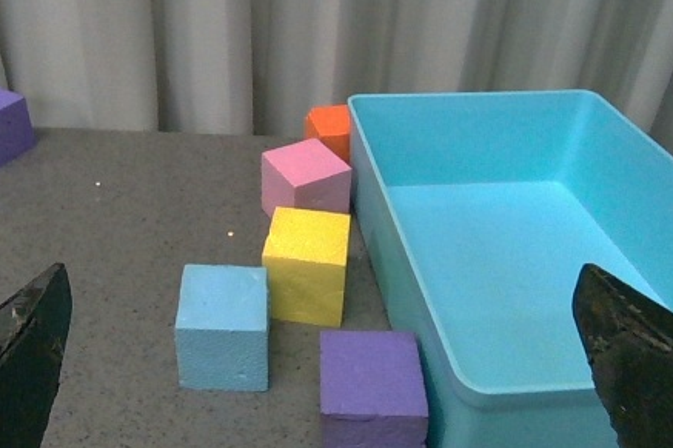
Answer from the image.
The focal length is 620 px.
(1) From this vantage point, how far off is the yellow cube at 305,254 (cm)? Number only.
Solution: 44
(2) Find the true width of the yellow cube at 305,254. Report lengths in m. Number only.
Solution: 0.06
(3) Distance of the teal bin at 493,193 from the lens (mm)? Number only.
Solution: 610
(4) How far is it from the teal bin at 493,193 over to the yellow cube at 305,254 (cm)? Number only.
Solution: 26
